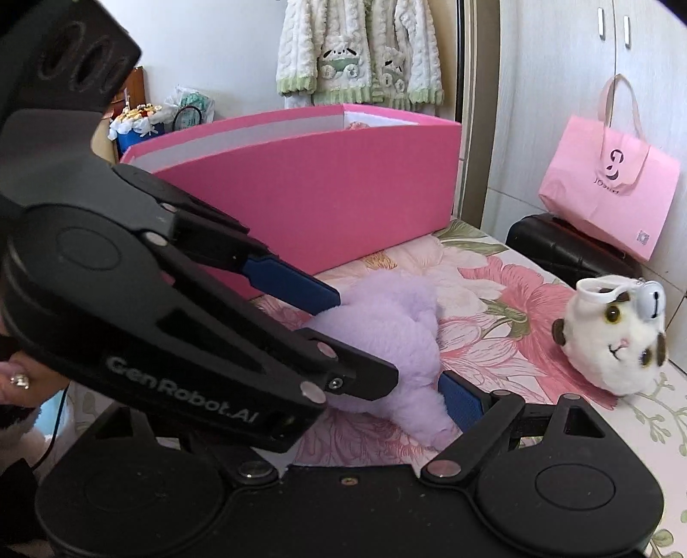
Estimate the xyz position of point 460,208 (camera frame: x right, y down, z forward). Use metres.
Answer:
(0.434, -0.377, 1.151)

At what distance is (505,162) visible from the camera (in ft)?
2.629

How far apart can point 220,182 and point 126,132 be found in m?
1.192

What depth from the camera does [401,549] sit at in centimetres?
3.8

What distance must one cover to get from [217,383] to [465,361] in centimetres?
16.0

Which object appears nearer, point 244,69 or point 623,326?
point 623,326

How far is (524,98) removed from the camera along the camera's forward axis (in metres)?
0.645

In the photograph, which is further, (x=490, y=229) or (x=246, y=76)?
(x=246, y=76)

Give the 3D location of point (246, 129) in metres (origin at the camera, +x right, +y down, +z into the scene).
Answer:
(-0.121, -0.208, 0.324)

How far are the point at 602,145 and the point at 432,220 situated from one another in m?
0.598

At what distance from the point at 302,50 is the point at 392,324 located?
0.946 m

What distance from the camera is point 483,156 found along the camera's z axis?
3.394ft

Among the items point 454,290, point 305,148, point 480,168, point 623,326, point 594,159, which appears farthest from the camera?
point 480,168

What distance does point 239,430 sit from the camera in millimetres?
64

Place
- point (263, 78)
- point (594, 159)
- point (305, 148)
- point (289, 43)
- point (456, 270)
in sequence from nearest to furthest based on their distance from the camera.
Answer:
point (305, 148) < point (456, 270) < point (594, 159) < point (289, 43) < point (263, 78)

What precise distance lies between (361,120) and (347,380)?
361 mm

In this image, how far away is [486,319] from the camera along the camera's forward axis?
8.29 inches

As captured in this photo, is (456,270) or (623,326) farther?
(456,270)

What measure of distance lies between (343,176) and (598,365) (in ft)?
0.664

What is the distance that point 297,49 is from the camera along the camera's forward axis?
2.292 ft

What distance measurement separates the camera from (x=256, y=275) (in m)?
0.154

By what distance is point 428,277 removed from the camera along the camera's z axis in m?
0.248

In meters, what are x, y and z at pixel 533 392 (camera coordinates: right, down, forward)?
(0.108, 0.051, 0.161)
